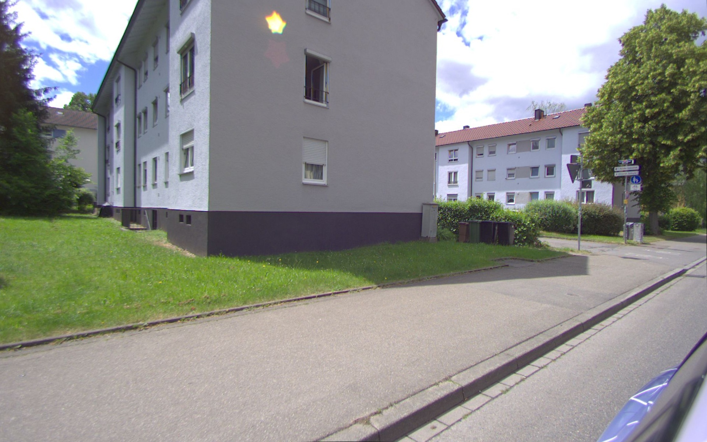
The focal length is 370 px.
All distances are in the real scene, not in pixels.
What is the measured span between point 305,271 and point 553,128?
36.5 metres

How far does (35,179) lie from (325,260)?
905 inches

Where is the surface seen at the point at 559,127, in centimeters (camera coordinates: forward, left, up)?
(3535, -2035, 830)

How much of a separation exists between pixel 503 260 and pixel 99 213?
2513 centimetres

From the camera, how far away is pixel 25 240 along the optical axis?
10.6 m

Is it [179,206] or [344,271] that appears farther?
[179,206]

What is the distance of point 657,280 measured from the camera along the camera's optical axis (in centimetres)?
837

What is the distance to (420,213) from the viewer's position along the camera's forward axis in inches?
590

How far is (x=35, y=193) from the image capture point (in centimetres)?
2193

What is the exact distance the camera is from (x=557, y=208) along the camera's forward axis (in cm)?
2192

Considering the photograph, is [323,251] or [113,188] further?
[113,188]

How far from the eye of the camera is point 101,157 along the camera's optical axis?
1242 inches

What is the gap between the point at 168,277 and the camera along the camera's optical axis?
20.9ft

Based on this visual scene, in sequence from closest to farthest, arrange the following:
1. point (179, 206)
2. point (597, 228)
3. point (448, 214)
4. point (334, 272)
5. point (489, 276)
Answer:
point (334, 272) < point (489, 276) < point (179, 206) < point (448, 214) < point (597, 228)

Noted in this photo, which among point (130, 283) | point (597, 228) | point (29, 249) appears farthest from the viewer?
point (597, 228)

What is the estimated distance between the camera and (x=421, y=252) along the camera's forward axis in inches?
451

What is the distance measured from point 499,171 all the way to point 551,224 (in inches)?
750

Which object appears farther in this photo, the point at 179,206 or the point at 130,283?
the point at 179,206

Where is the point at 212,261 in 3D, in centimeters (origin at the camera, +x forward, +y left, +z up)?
(805, 301, -95)

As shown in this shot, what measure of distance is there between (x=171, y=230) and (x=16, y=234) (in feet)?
14.9

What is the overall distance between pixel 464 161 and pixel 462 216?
26670 millimetres

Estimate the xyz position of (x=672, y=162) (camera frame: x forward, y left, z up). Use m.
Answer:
(23.54, -20.85, 3.36)

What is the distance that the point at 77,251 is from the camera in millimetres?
9085
